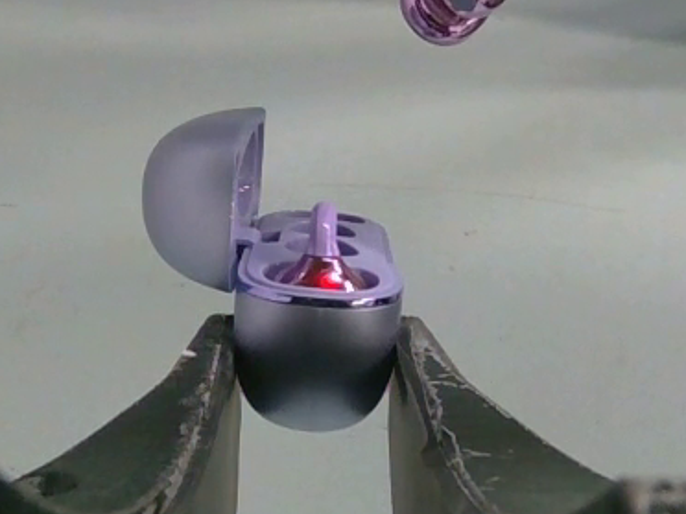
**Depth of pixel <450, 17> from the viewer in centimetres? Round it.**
15 cm

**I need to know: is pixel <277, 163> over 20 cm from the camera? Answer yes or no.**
Yes

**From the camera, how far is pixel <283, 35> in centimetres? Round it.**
55 cm

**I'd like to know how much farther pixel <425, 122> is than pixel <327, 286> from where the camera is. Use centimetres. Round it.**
39 cm

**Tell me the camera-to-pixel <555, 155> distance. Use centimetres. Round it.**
50 cm

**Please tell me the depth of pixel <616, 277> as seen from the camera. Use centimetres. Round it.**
45 cm

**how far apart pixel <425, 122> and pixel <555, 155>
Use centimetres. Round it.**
8 cm

